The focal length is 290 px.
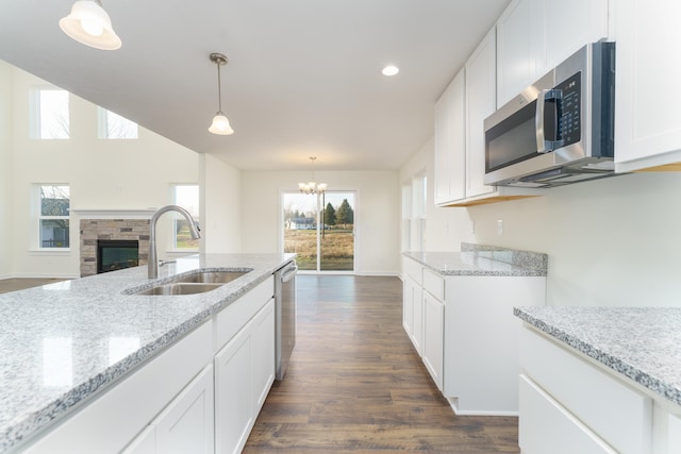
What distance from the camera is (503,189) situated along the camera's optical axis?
5.90ft

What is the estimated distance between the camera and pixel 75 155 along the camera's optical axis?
6391 millimetres

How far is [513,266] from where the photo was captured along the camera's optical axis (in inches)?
81.4

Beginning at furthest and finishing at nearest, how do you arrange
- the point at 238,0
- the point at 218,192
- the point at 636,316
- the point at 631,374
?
the point at 218,192 → the point at 238,0 → the point at 636,316 → the point at 631,374

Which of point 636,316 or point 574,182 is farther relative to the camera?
point 574,182

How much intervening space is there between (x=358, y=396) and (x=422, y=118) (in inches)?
118

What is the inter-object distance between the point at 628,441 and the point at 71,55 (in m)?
3.62

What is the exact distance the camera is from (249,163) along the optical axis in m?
6.13

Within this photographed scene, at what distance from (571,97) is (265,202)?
21.3ft

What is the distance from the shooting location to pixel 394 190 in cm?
689

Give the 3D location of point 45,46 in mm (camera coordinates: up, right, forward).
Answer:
(1310, -2138, 2133)

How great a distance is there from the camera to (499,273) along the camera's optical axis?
1.84 meters

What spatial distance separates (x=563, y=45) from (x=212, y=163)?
5.53m

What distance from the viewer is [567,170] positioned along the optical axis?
1281mm

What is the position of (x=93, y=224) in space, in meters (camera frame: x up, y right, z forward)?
(0.05, -5.28, 6.29)

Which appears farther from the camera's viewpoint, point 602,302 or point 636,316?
point 602,302

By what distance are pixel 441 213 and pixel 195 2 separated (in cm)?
328

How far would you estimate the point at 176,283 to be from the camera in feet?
5.74

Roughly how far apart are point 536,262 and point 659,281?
72cm

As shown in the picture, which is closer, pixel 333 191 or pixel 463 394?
pixel 463 394

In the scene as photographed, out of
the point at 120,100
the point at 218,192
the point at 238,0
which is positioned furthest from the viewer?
the point at 218,192

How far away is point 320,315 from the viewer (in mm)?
3824

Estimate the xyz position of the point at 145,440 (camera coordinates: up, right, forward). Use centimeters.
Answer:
(-54, -49, 74)
